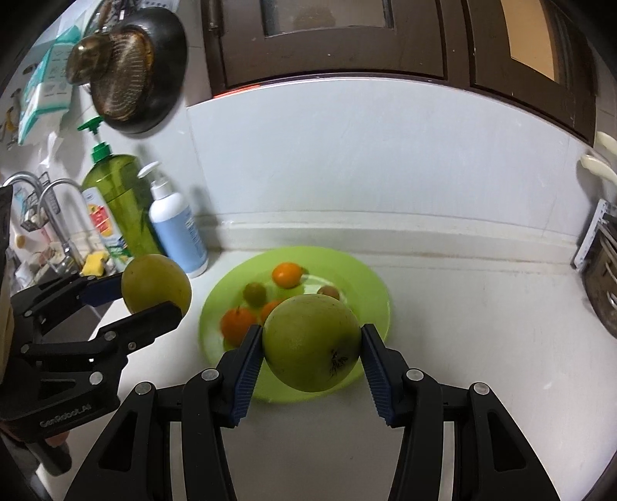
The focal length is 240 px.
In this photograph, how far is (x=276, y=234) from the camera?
1.182ft

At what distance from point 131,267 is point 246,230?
0.251 metres

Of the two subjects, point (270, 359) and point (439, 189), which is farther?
point (439, 189)

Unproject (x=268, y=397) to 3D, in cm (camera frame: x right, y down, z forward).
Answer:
(-3.8, 11.7, 18.5)

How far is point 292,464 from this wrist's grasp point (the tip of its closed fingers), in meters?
0.135

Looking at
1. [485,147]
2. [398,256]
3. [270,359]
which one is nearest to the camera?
[270,359]

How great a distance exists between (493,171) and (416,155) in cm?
12.3

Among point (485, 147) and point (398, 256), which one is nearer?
point (485, 147)

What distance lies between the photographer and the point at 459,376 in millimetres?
190

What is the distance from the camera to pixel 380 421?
17.2 cm

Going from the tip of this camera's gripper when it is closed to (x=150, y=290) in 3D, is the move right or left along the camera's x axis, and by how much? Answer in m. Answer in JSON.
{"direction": "left", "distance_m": 0.098}

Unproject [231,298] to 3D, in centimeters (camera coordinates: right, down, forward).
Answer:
(-10.2, 4.2, 28.7)

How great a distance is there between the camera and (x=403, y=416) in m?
0.062

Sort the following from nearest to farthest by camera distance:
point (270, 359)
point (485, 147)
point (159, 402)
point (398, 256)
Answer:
point (159, 402) < point (270, 359) < point (485, 147) < point (398, 256)

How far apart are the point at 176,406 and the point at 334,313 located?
0.075 metres

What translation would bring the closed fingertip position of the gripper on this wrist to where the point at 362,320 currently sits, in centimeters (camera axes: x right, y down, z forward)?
(5.3, 2.3, 11.7)

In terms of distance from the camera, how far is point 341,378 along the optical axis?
10.4 centimetres

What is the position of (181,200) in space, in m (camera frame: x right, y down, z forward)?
(-0.179, -0.089, 0.283)

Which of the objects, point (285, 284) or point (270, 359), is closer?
point (270, 359)

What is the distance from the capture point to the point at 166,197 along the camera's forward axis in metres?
0.270

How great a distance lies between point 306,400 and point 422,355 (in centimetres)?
12.7

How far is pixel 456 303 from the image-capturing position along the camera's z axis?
26.1cm

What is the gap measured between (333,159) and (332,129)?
0.041 meters

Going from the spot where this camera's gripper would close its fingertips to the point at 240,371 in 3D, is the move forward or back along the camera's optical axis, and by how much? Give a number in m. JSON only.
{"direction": "back", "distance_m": 0.048}

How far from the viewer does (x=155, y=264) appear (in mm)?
126

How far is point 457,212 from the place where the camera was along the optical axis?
0.971 ft

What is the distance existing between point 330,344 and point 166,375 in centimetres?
23.4
